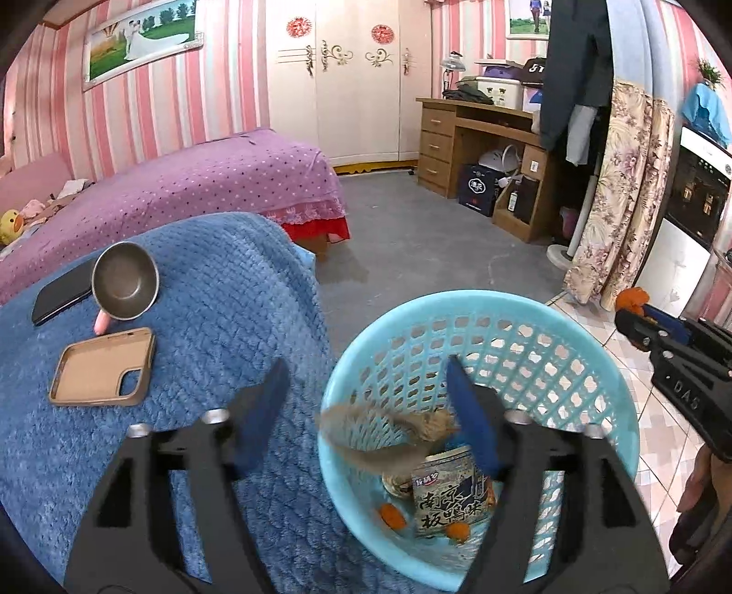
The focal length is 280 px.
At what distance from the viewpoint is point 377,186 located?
2137 mm

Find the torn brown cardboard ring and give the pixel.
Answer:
(389, 434)

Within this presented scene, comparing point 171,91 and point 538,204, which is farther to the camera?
point 171,91

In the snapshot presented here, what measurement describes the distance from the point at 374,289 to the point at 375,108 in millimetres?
1937

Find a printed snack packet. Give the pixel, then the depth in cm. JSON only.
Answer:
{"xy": [451, 496], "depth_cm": 24.9}

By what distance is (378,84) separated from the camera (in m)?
2.020

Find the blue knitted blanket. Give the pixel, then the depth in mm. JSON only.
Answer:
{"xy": [228, 297], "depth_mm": 245}

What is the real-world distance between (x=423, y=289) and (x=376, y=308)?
214 millimetres

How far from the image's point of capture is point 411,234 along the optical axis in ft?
4.780

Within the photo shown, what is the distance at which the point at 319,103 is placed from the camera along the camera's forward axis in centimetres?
193.2

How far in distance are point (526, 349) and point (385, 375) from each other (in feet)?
0.487

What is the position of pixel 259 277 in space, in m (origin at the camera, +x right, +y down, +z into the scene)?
(-0.115, -0.015, 0.293)

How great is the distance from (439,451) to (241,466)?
31.8 centimetres

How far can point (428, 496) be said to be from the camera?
9.81 inches

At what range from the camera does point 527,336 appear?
0.248 meters

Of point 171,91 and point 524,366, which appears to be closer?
point 524,366

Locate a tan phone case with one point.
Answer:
(102, 368)

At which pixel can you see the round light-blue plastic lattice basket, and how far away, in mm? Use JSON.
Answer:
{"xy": [525, 319], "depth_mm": 243}

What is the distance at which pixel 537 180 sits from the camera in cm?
122.2

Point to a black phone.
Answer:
(61, 297)

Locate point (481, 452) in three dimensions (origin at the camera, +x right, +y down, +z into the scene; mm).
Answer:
(34, 47, 68)

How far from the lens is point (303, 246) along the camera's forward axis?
1.127 metres

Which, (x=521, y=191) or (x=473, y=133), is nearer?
(x=521, y=191)
